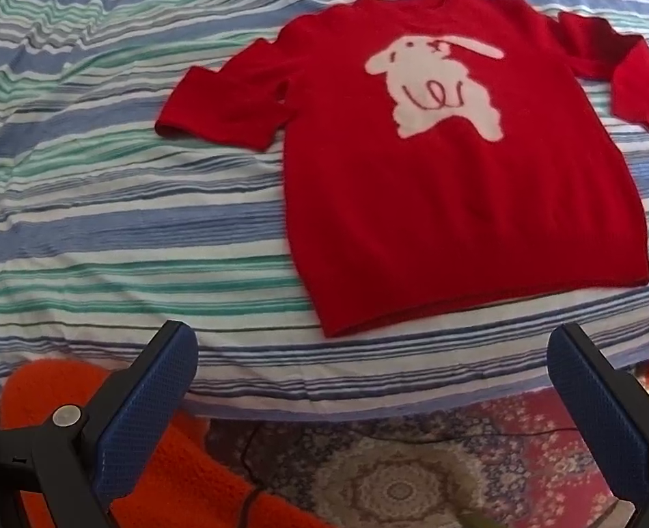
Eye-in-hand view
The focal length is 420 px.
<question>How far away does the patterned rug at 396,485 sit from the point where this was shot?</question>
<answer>around 66.0 centimetres</answer>
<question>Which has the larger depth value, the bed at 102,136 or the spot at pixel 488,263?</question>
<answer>the bed at 102,136</answer>
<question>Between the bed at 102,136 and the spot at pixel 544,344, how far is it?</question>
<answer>around 52.6 centimetres</answer>
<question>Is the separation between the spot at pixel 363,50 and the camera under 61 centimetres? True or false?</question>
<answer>true</answer>
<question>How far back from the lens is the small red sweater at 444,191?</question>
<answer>around 34.8 centimetres</answer>
